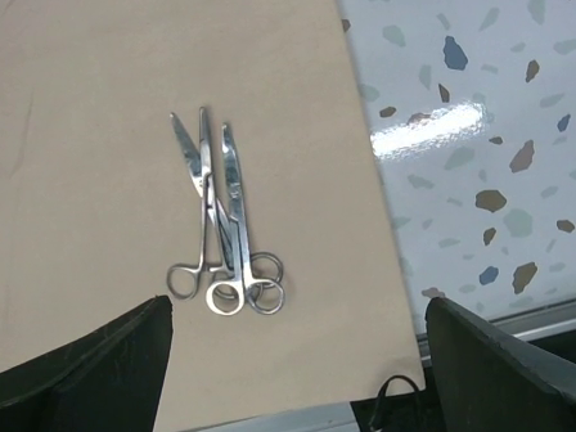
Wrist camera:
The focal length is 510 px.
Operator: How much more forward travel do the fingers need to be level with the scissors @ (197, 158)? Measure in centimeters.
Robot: 18 centimeters
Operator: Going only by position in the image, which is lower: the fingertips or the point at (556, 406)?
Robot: the point at (556, 406)
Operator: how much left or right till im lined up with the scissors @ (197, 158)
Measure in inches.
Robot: left 3 inches
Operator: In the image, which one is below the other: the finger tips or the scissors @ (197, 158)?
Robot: the finger tips
